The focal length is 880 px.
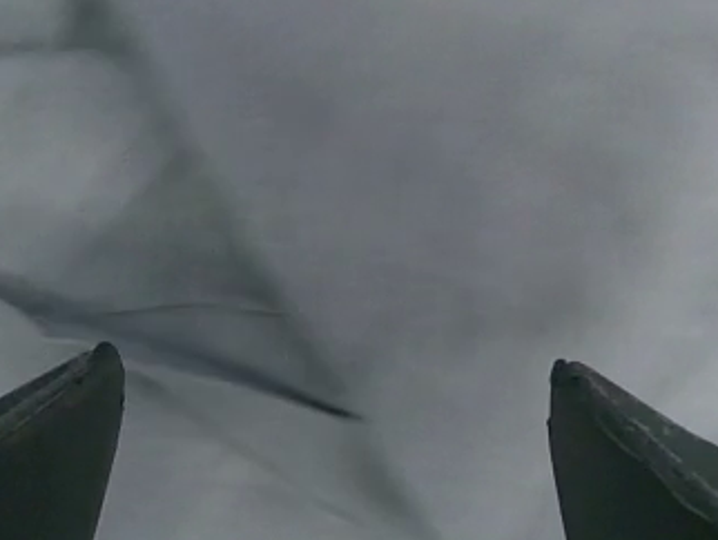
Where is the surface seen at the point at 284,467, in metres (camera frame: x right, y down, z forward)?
(-0.019, 0.051, 0.226)

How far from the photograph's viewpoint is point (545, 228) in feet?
0.723

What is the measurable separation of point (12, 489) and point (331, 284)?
4.47 inches

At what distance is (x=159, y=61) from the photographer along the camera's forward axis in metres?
0.178

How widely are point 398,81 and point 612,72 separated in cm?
5.5

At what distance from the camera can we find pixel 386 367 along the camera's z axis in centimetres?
22.4

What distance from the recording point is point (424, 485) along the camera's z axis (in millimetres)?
243

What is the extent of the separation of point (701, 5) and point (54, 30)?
15.3 centimetres

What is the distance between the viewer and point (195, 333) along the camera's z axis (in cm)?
20.4

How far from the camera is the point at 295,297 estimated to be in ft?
0.686

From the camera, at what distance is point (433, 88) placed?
0.651ft

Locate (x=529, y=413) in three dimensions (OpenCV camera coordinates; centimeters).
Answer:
(4.8, 4.0, 24.3)

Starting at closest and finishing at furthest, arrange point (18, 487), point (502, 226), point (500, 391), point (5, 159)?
point (18, 487)
point (5, 159)
point (502, 226)
point (500, 391)

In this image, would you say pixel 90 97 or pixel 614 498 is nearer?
pixel 614 498

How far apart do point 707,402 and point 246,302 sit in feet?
0.484

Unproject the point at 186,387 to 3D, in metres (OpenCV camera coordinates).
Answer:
(-0.041, 0.028, 0.209)

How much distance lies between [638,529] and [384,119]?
0.394ft

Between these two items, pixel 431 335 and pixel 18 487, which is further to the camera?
pixel 431 335

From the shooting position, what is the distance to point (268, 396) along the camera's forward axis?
8.54 inches

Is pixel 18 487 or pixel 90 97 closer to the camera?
pixel 18 487

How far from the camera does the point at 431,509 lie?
24.8 centimetres

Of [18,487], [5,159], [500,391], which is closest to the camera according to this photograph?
[18,487]

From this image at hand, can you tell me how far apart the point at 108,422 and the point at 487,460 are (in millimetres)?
131
